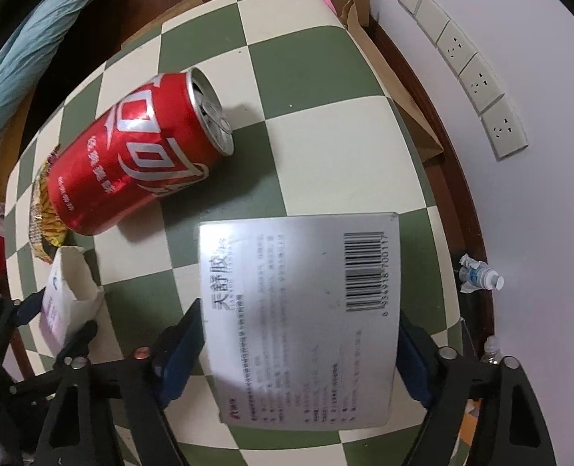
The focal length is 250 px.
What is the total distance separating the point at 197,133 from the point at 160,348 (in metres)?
0.09

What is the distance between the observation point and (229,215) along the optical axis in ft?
0.47

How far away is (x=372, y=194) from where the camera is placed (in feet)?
0.43

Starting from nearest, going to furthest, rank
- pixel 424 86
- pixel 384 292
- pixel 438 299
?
1. pixel 384 292
2. pixel 438 299
3. pixel 424 86

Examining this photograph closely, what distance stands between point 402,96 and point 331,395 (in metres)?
0.47

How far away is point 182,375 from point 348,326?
61 mm

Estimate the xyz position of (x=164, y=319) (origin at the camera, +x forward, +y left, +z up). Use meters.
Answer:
(0.148, 0.085, -0.058)

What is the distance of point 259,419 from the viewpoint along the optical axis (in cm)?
7.7

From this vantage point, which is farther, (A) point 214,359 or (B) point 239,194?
(B) point 239,194

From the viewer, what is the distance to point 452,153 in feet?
1.50

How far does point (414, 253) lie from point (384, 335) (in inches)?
2.78

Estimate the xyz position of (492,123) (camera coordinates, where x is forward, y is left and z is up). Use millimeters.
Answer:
(293, -363, 197)

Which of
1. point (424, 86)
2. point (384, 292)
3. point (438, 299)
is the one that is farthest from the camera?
point (424, 86)

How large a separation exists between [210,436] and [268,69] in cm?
27.9

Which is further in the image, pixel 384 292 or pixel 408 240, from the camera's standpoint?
pixel 408 240

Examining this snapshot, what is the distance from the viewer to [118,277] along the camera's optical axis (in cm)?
15.5

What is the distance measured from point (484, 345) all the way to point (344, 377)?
69.0cm

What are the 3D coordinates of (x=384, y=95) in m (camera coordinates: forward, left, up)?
(0.134, -0.063, 0.090)

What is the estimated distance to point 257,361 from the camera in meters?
0.08

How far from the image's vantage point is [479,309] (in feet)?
1.55

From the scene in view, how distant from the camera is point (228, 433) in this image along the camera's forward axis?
0.457 feet

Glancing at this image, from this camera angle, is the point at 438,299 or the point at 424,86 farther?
the point at 424,86

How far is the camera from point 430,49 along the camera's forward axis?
1.172 ft
